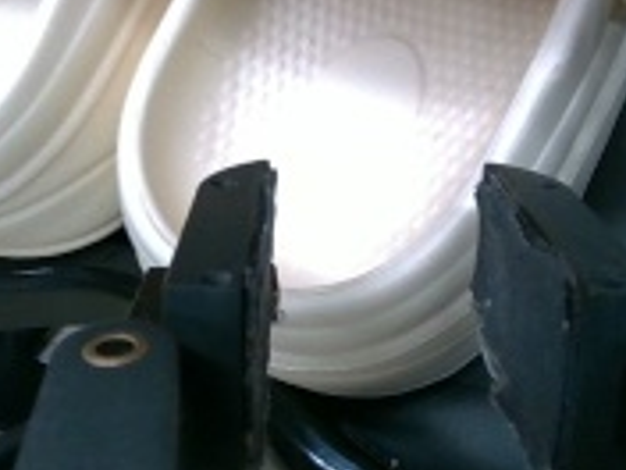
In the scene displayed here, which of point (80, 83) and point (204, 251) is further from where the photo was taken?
point (80, 83)

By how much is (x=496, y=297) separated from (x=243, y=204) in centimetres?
3.3

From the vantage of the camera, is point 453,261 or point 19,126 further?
point 19,126

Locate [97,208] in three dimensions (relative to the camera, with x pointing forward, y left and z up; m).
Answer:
(0.180, 0.050, 0.006)

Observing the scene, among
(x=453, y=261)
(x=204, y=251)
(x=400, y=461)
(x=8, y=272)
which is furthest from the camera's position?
(x=8, y=272)

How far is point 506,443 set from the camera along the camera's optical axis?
15.6 cm

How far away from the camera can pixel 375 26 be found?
6.28 inches

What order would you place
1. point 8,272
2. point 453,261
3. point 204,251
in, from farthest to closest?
point 8,272
point 453,261
point 204,251

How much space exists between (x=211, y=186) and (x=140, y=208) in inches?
2.34

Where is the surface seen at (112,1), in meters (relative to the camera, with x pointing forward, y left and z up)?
(0.172, 0.046, 0.053)

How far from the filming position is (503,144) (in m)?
0.130

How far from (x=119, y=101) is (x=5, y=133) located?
2.5 cm

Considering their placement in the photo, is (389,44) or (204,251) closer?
(204,251)

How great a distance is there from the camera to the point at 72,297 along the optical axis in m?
0.190

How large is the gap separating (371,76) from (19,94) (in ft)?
0.245

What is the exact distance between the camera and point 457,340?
0.491 feet

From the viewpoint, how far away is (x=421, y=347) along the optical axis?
14.6 cm

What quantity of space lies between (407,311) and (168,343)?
73 mm

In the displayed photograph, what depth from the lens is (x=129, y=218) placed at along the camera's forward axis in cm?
15.3

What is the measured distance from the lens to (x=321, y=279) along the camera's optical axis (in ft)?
0.470

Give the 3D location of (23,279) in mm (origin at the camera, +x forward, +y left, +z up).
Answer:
(192, 72, -11)

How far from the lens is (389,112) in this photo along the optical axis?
154 mm

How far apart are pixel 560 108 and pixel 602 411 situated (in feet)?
0.230
